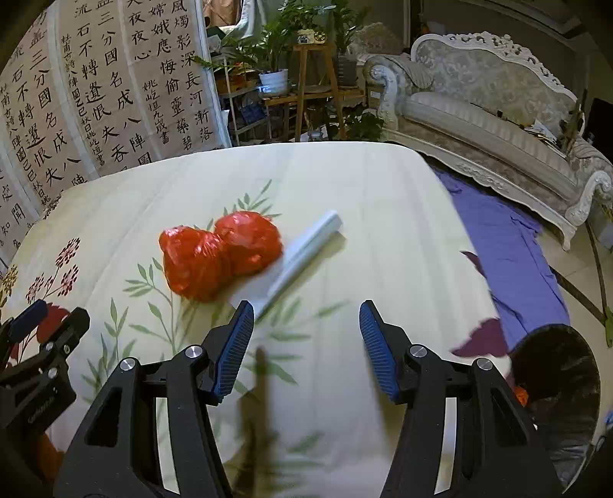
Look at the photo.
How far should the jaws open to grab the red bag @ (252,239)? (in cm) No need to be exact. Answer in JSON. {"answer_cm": 3}
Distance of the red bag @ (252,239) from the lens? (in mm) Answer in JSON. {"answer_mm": 139}
